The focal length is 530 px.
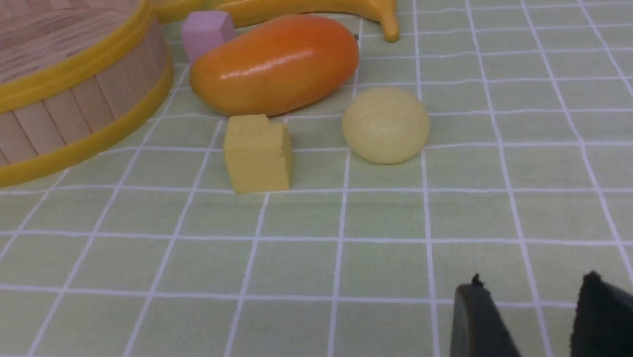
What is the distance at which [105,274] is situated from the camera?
296mm

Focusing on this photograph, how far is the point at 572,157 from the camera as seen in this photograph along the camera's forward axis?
1.058ft

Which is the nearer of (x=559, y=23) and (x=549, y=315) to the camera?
(x=549, y=315)

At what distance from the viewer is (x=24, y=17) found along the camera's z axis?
0.49 meters

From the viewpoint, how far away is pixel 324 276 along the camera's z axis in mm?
276

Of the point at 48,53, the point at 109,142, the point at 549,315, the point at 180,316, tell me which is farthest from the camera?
the point at 48,53

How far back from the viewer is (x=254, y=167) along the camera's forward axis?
12.56 inches

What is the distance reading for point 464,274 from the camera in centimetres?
26.7

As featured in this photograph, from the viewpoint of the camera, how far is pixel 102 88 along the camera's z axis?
365mm

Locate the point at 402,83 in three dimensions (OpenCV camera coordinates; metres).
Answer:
(0.066, -0.073, 0.407)

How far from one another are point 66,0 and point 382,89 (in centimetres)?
32.7

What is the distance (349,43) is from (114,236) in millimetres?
205

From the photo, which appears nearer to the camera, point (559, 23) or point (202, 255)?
point (202, 255)

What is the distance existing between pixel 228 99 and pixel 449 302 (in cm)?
20.4

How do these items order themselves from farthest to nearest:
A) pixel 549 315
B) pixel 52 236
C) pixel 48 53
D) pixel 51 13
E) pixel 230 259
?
1. pixel 51 13
2. pixel 48 53
3. pixel 52 236
4. pixel 230 259
5. pixel 549 315

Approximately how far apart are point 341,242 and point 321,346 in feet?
0.21

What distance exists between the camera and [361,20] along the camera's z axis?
49.3 cm

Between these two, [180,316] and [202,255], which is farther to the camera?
[202,255]

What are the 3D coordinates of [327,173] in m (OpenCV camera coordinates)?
(0.007, -0.003, 0.337)

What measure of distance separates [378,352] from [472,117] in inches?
7.50

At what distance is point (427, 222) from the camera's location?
0.30m

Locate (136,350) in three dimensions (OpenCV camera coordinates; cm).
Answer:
(-8.7, 8.4, 25.7)

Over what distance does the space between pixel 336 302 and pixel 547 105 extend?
21.2 centimetres
